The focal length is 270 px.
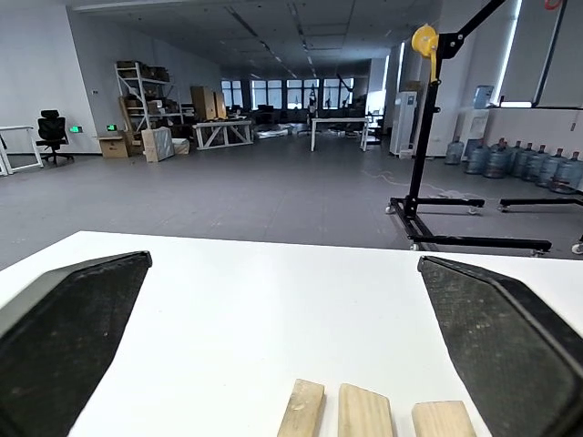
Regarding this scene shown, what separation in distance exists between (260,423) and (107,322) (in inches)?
7.22

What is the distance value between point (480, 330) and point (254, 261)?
382mm

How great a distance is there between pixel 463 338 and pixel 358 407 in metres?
0.167

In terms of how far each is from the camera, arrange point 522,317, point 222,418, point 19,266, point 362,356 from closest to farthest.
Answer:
point 522,317 → point 222,418 → point 362,356 → point 19,266

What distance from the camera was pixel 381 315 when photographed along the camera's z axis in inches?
12.70

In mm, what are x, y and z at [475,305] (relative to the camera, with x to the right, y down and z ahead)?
(46, 17, 70)

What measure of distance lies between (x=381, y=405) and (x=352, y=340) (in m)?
0.083

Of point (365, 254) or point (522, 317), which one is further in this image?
point (365, 254)

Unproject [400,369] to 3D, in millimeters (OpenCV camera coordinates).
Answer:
(101, 121, 256)

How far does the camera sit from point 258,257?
447 millimetres

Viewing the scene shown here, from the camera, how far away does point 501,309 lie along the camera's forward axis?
62 millimetres

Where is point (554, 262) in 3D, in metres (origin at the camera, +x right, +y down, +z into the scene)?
(0.402, 0.037, 0.421)

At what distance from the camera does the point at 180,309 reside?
1.099 feet

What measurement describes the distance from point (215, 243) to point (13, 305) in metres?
0.448

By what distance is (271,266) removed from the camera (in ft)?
1.378

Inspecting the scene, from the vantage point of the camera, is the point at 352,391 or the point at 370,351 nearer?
the point at 352,391

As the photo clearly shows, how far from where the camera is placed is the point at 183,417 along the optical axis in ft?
0.714

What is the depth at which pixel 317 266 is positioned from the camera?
0.419 m

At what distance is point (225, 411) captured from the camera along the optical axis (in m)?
0.221

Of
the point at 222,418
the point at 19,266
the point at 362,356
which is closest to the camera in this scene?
the point at 222,418

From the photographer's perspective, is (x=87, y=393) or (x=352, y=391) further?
(x=352, y=391)

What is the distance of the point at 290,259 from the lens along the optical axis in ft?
1.443

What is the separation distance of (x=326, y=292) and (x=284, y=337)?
0.094 meters
